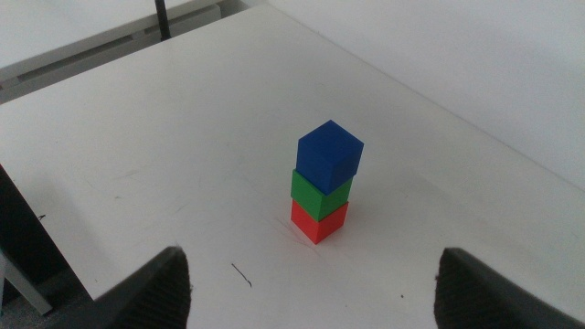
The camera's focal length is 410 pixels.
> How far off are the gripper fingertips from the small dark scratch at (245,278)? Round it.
39 centimetres
